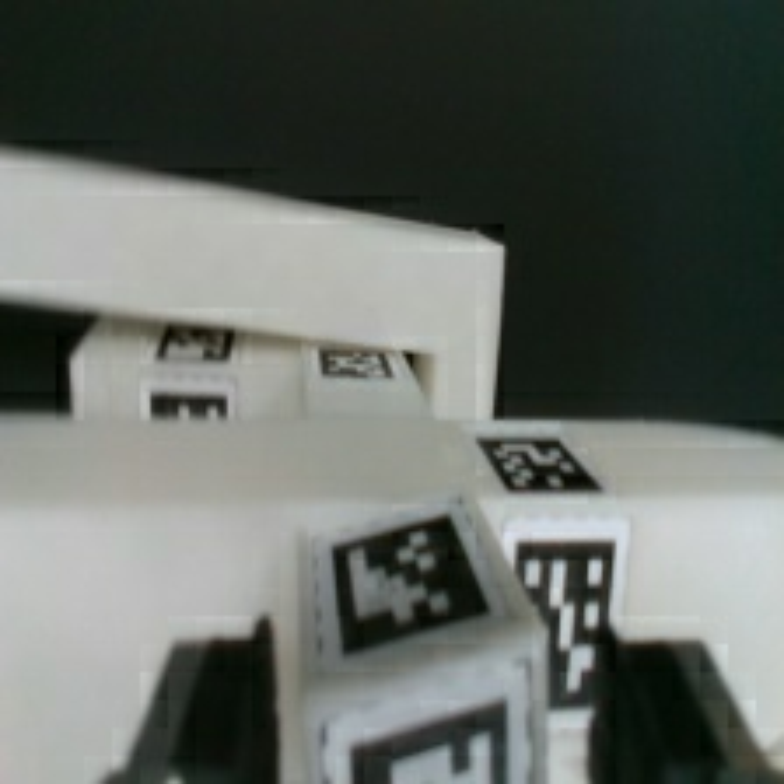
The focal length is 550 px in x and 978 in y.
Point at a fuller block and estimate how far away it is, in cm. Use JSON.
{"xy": [425, 656], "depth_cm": 7.0}
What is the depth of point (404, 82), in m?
0.184
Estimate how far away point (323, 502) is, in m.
0.096
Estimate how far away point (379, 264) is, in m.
0.162
